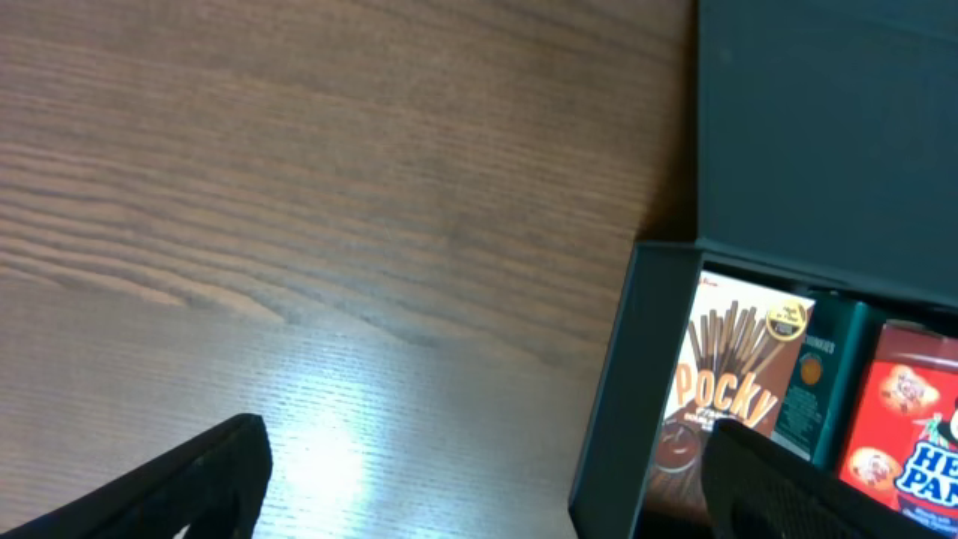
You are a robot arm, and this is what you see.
Operator: Would lining up on the Hello Panda box at (x=900, y=463) mean heading right? (Y/N)
Robot: Y
Operator: How much lateral travel brings the tool tip in line with the Pocky box at (x=750, y=316), in mm?
Robot: right by 157 millimeters
Operator: By how much should the gripper move forward to bring its tips level with the Pocky box at (x=750, y=316), in mm?
Robot: 171 millimeters
Operator: Tell me whether the Hello Panda box at (x=900, y=463) is above or below the gripper axis in the wrist view, and how far. I need it in mm.
Robot: down by 114 millimeters
Operator: Forward distance along the approach axis, fingertips to the Hello Panda box at (x=900, y=463), in mm?
Robot: 98 millimeters
